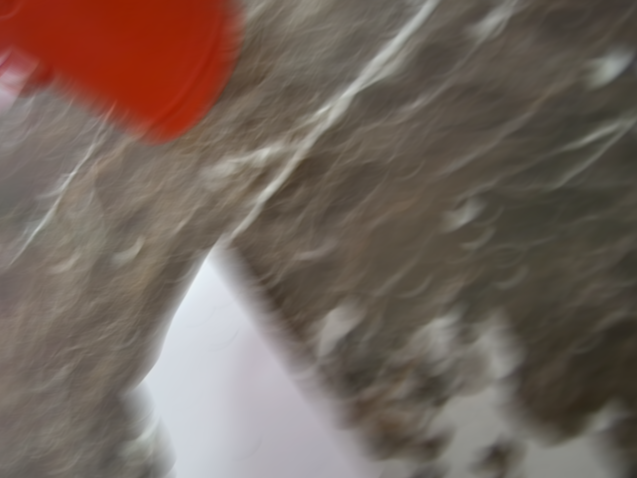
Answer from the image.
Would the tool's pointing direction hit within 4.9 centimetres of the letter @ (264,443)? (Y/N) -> Y.
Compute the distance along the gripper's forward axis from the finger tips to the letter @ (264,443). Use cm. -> Approximately 3.1 centimetres.
